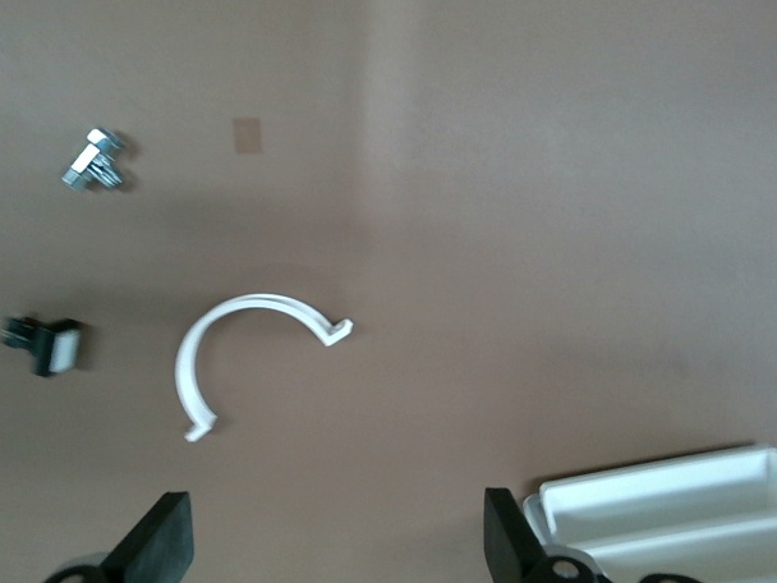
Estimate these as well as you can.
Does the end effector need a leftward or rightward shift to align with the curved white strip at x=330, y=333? Left.
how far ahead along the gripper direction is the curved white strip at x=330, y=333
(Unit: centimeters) Approximately 31.1 cm.
